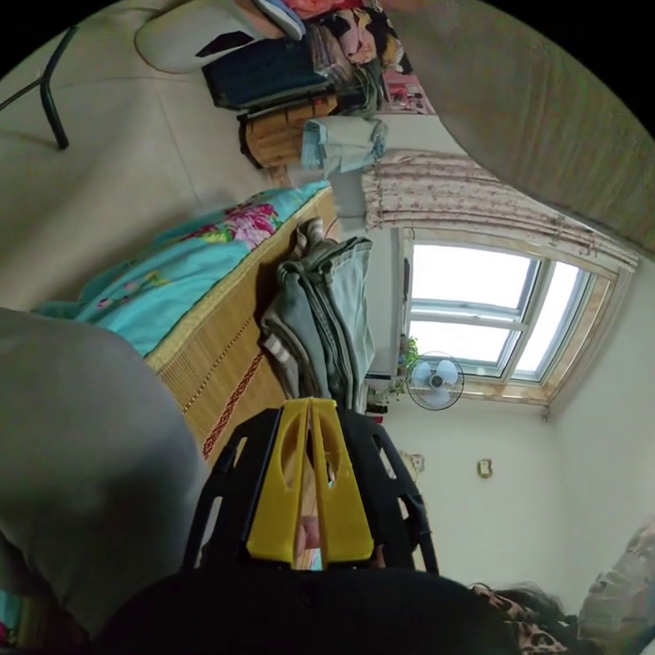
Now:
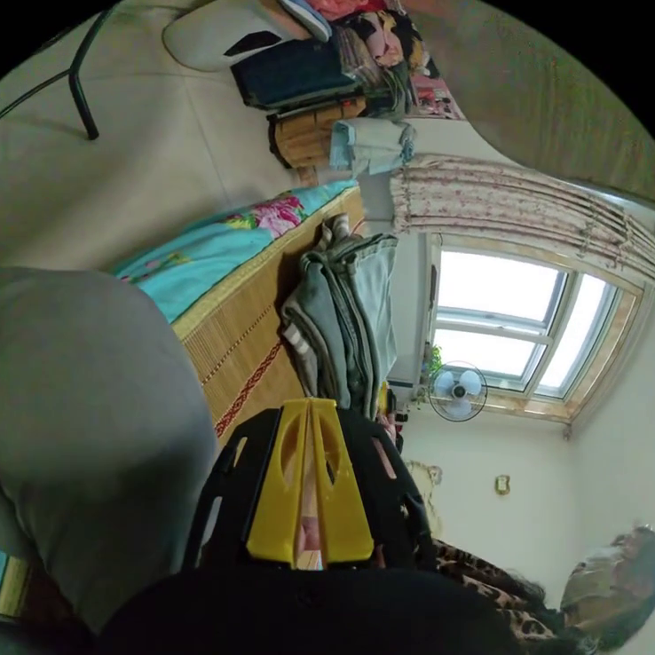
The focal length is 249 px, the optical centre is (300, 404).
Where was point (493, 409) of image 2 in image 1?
[471, 396]
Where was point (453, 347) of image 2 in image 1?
[429, 337]
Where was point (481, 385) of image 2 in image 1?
[458, 373]
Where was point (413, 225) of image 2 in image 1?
[385, 221]
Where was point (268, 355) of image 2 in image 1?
[250, 366]
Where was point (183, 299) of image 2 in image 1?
[164, 322]
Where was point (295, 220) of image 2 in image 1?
[270, 229]
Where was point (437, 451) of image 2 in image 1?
[418, 439]
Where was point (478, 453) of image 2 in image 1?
[459, 439]
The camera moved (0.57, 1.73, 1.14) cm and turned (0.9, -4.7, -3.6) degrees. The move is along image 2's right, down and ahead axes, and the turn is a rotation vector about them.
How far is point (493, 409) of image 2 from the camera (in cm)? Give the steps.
Same point in image 1: (471, 396)
Lens distortion: too large to triangulate
Depth by eye ≈ 214.7 cm
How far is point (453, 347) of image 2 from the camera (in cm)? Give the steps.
Same point in image 1: (429, 337)
Lens distortion: too large to triangulate
Depth by eye ≈ 211.0 cm
